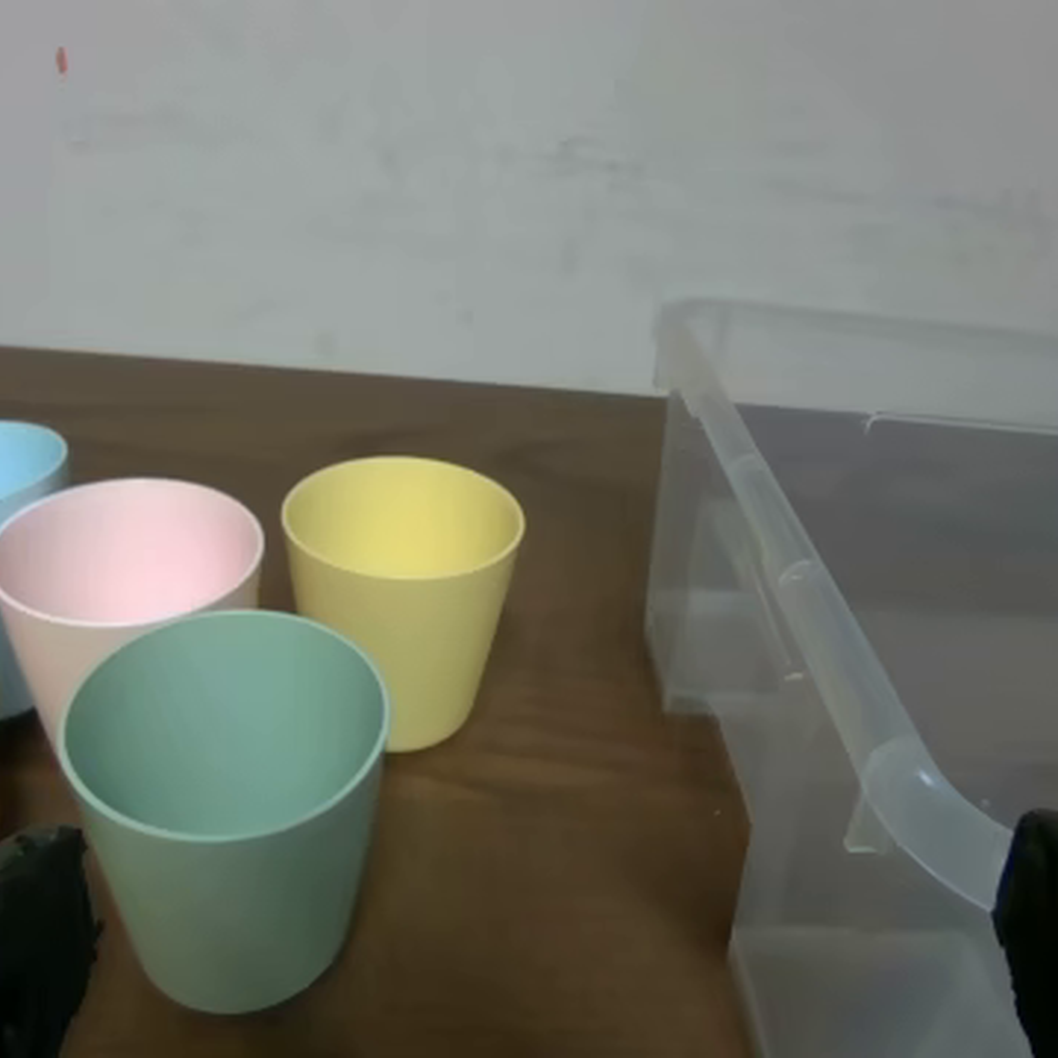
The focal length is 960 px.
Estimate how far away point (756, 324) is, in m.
0.360
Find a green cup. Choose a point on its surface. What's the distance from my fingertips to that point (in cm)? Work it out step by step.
Where the fingertips would meet: pixel (516, 869), depth: about 9.5 cm
Green cup: pixel (230, 794), depth: about 27.8 cm
Ahead = object depth - fingertip depth = 27.8 - 9.5 = 18.3 cm
Right of the fingertips: about -8.5 cm
Down from the fingertips: about 4.3 cm
Total distance = sqrt(ahead^2 + right^2 + down^2) = sqrt(18.3^2 + (-8.5)^2 + 4.3^2) = 20.6 cm
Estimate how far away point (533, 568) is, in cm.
44.9
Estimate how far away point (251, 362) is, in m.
0.614
